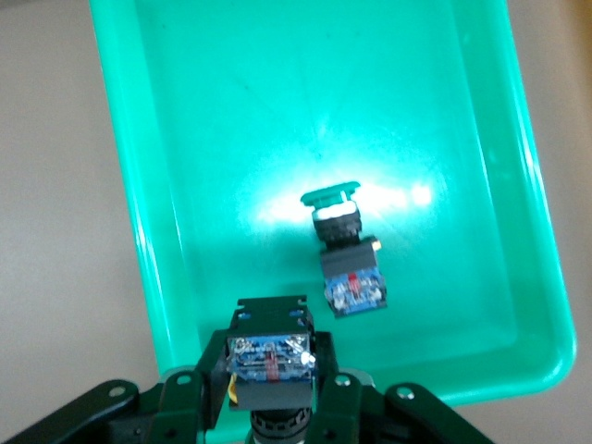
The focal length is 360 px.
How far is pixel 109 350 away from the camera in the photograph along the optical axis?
254 millimetres

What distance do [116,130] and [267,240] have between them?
0.405 ft

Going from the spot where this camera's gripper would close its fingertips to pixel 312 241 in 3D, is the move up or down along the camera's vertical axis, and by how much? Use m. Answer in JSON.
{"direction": "up", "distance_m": 0.047}

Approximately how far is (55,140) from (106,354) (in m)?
0.16

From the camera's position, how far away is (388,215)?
9.50 inches

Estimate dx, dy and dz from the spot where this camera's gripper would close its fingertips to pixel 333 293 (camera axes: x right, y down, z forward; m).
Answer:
(0.032, -0.017, 0.055)

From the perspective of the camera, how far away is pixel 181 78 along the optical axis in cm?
25.3

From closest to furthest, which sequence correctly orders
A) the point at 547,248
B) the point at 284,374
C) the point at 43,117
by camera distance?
the point at 284,374 → the point at 547,248 → the point at 43,117

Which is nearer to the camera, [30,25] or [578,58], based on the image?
[578,58]

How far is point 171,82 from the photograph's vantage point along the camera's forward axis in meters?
0.25

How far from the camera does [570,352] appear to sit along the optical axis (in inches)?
8.30

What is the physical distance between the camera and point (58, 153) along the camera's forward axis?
258mm

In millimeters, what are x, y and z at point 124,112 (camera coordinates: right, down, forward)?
(-116, -74, 236)

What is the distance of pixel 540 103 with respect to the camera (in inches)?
9.19

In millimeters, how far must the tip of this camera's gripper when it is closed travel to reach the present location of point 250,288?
88

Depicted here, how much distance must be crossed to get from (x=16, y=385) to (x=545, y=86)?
0.42 m

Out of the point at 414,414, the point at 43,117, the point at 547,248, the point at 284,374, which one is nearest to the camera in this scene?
the point at 414,414

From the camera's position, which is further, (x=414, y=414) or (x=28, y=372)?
(x=28, y=372)

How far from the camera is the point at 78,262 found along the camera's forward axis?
256 millimetres

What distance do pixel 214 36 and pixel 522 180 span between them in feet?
0.74

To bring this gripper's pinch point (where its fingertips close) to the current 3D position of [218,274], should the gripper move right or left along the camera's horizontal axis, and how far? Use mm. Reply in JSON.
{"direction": "left", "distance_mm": 44}

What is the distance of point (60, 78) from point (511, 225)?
330 mm

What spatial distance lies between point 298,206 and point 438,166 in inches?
3.86

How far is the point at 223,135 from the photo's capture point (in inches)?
9.83

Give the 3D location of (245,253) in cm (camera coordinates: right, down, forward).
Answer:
(-3.6, 2.1, 24.8)

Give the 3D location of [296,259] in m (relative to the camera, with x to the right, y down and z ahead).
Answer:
(-0.001, 0.025, 0.246)

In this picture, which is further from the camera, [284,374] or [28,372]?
[28,372]
